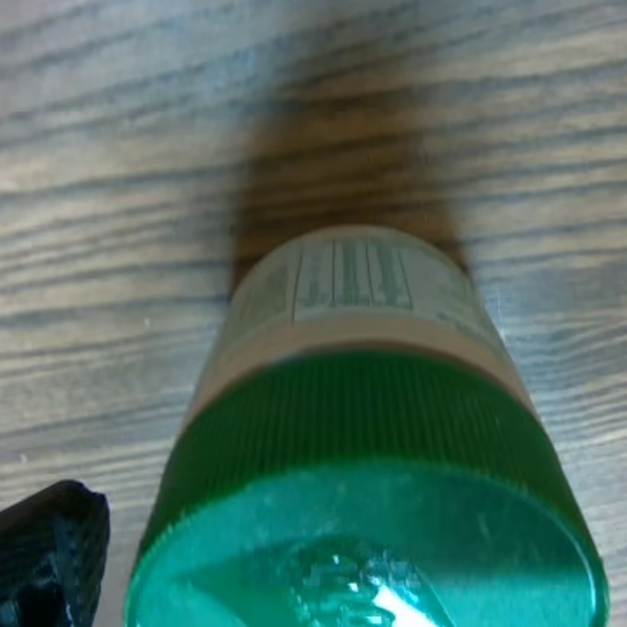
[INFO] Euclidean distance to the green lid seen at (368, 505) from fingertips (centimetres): 3
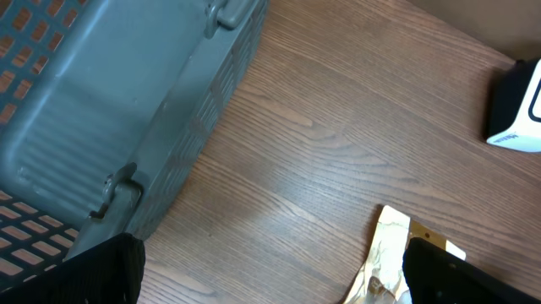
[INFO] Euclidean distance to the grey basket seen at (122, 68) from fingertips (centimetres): 40
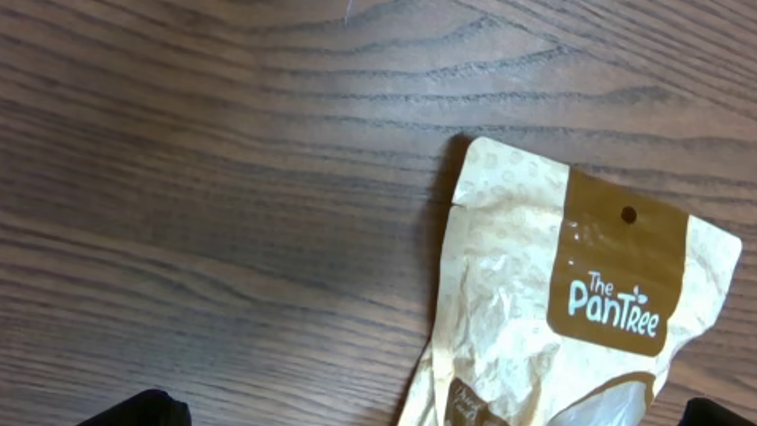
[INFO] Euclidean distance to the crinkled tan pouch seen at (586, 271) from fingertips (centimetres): 13
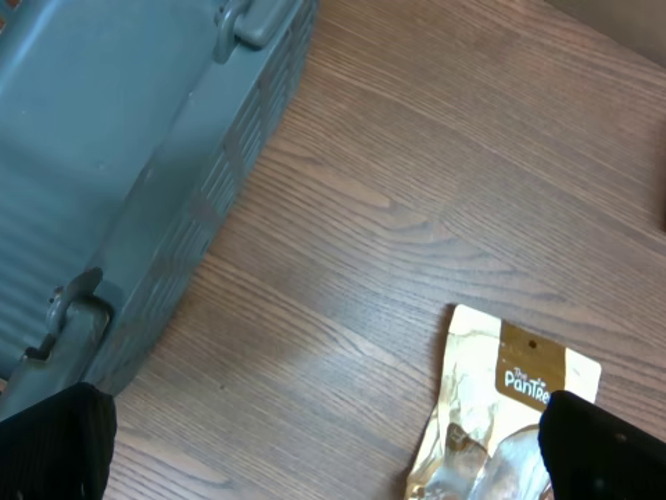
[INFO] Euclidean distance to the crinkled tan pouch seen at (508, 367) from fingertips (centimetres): 33
